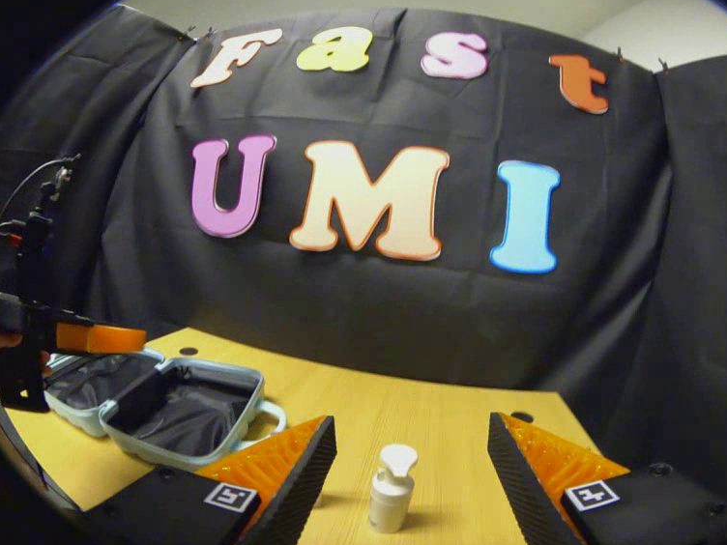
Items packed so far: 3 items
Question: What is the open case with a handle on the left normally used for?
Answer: Carrying and storing belongings

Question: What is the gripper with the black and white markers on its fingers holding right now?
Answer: It isn't holding anything; its fingers are open.

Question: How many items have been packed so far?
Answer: 3 items

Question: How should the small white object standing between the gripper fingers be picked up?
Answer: Grip its sides gently, keeping it upright

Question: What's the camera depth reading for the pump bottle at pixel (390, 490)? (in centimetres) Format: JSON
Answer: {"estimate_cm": 23.0}

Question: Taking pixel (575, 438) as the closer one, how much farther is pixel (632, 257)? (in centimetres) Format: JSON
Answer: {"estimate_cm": 17.3}

